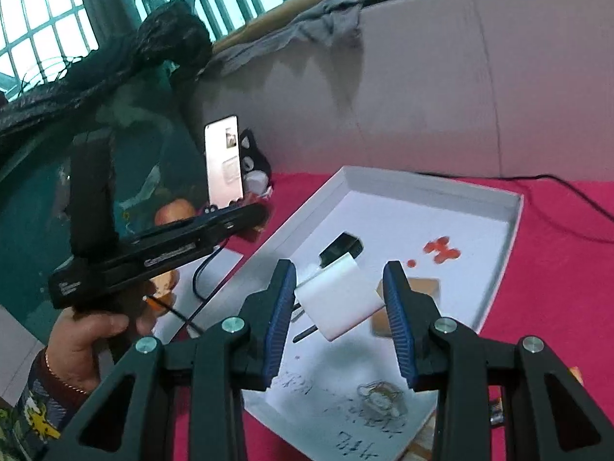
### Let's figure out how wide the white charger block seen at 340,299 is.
1.0 inches

